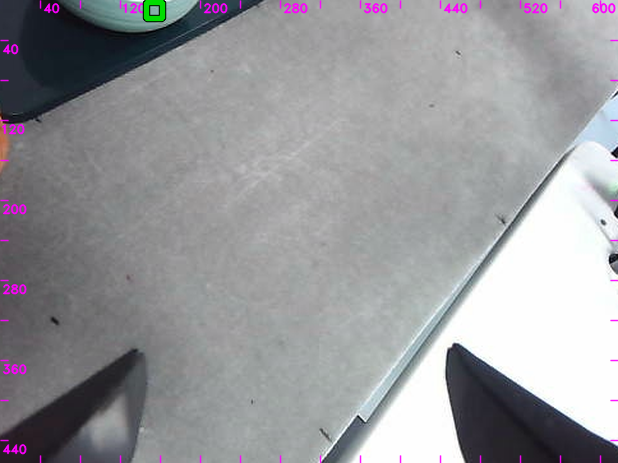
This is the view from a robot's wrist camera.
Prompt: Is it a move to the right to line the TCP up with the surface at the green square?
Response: no

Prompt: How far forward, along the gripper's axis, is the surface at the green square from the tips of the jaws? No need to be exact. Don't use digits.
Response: twenty-six centimetres

